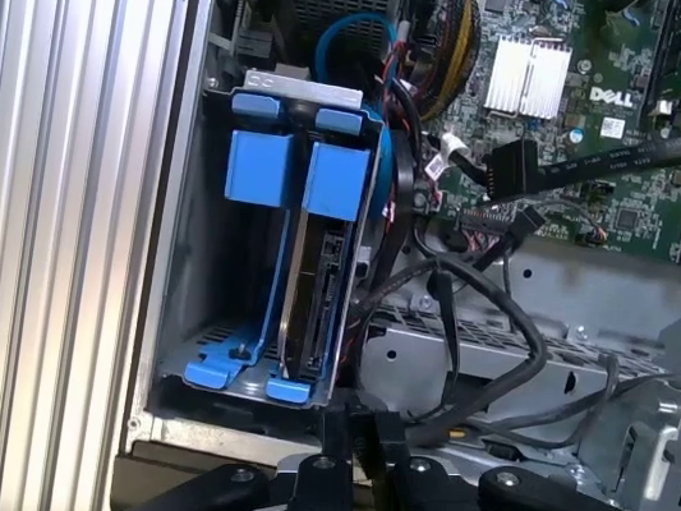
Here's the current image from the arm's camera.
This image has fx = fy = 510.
(1) How far are the disk at x=316, y=284 and the drive cage at x=184, y=295 from each other? A rough figure will do. Tell me briefly.
Solution: approx 65 mm
(2) does the point at x=677, y=262 exceed 140 mm in distance from the camera
Return a boolean.
Solution: true
(3) What distance separates the drive cage at x=184, y=295 from the camera? A rough figure will do. Tell me briefly.
Solution: 220 mm or so.
(4) Does the camera see the point at x=312, y=216 from a shorter distance than the point at x=459, y=228? Return a boolean.
Solution: true
(5) What's the range from the camera to the disk at x=316, y=284? A rough figure will do. Tell me briefly.
Solution: Somewhere near 196 mm.
